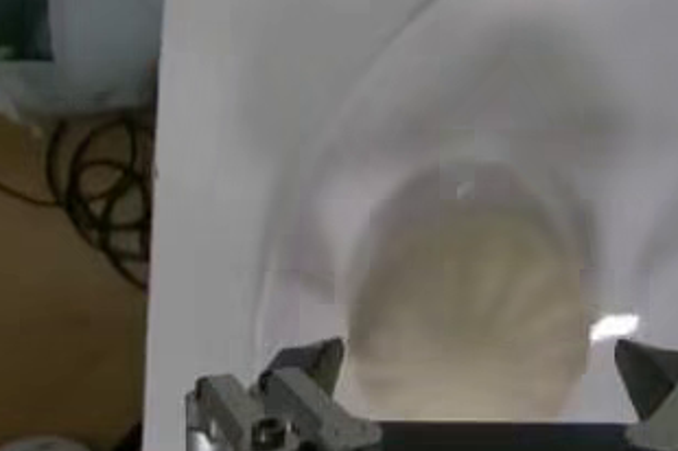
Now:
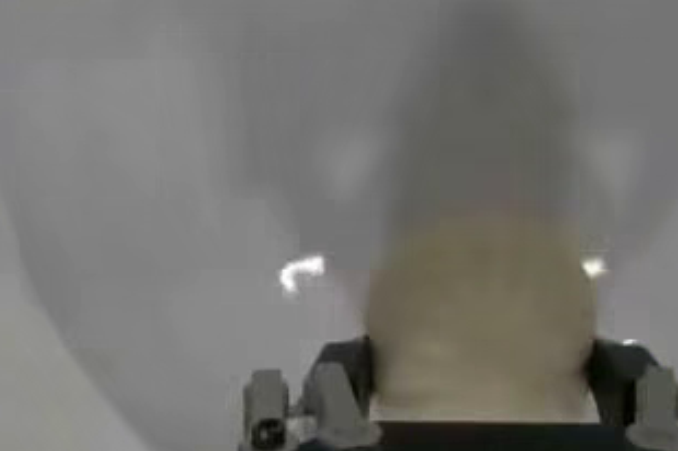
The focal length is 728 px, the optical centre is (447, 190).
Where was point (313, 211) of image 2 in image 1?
hidden
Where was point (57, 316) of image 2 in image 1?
out of view
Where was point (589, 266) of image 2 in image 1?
out of view
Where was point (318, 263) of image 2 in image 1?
out of view
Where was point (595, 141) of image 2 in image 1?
out of view
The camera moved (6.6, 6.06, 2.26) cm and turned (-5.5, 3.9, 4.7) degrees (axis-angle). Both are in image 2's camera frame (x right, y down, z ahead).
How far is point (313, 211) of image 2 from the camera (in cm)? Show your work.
Match in image 1: hidden, so can't triangulate
Depth ≈ 25.5 cm
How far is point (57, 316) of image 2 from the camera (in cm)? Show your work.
Match in image 1: out of view, so can't triangulate
Depth ≈ 24.4 cm
